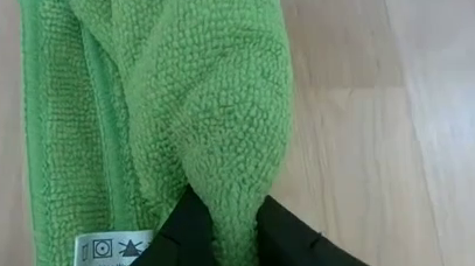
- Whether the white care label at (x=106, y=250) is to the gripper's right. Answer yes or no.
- no
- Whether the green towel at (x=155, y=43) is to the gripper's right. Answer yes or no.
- no
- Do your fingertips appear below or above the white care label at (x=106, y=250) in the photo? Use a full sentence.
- In the photo, the fingertips are above the white care label at (x=106, y=250).
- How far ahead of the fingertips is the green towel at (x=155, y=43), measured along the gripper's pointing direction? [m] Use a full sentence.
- The axial distance from the jaws to the green towel at (x=155, y=43) is 0.020 m.
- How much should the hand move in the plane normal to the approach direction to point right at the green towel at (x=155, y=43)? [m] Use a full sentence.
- Aligning the claw with the green towel at (x=155, y=43) in the gripper's frame takes 0.021 m left and 0.045 m up.
